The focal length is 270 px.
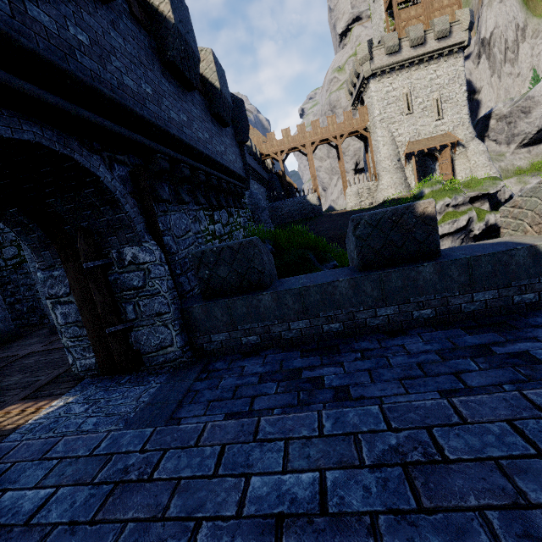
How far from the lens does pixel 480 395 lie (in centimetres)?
154

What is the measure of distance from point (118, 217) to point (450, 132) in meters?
38.3

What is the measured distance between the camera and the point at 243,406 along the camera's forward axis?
11.6 ft

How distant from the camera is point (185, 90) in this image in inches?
267

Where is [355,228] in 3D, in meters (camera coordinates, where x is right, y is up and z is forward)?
(1.44, 0.73, 4.64)

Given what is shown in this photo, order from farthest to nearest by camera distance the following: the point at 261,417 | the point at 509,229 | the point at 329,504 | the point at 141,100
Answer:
the point at 509,229
the point at 141,100
the point at 261,417
the point at 329,504

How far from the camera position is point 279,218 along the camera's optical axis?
37594 mm

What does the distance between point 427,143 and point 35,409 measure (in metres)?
38.4

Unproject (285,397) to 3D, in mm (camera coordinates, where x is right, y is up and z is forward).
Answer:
(192, -1640, 3510)

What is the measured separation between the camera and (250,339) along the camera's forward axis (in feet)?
16.5

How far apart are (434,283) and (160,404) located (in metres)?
4.60

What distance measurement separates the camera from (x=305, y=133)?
35.8m

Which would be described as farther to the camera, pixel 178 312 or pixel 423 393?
pixel 178 312

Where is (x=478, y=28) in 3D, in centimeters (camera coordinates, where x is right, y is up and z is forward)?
(3777, 4426, 4944)

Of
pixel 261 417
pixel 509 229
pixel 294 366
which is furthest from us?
pixel 509 229

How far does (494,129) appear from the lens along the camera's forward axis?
36.1 m

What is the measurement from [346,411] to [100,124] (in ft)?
14.4

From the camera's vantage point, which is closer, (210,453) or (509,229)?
(210,453)

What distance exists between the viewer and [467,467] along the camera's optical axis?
1168 mm

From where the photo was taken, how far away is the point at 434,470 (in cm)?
119

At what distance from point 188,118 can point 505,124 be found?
1779 inches

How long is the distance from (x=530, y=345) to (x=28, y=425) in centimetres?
721

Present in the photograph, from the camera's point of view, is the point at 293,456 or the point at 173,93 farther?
the point at 173,93
